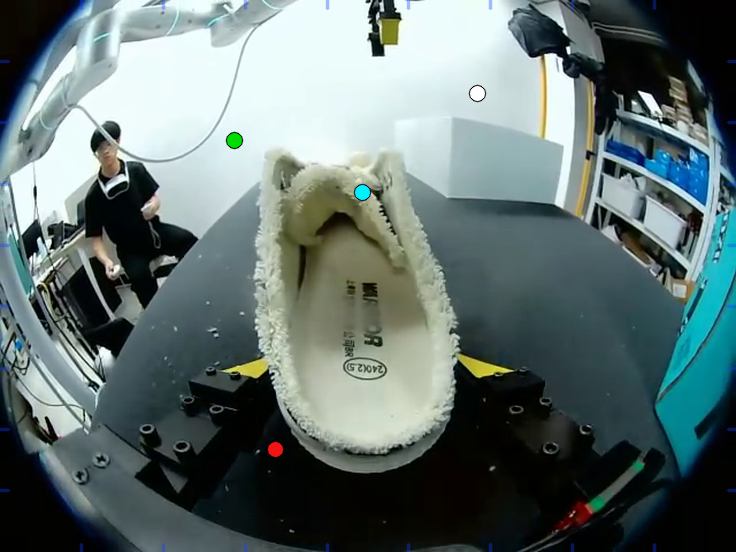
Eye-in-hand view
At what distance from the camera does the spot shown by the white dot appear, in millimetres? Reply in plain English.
1199 millimetres from the camera.

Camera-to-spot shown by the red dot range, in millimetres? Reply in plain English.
Close to 82 millimetres.

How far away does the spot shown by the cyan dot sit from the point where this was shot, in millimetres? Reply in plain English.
Close to 117 millimetres.

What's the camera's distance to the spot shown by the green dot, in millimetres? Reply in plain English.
Its depth is about 1182 millimetres.

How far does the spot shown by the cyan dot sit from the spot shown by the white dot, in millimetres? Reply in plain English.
About 1771 millimetres.

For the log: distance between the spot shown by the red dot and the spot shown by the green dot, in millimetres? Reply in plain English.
I get 1637 millimetres.

